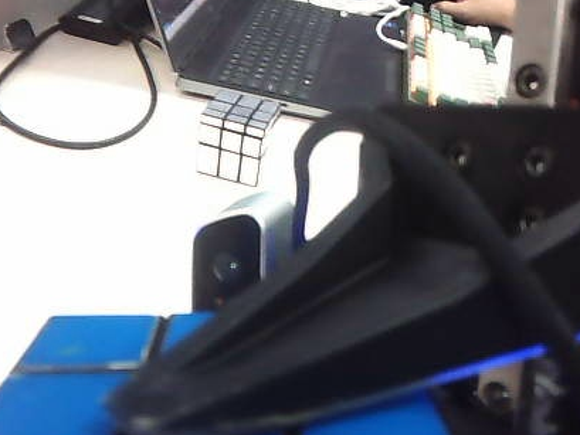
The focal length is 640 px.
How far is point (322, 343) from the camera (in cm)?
8.3
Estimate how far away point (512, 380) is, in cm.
13.2
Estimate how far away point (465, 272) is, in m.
0.09
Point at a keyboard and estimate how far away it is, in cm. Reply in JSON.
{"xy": [277, 57], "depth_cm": 76.8}
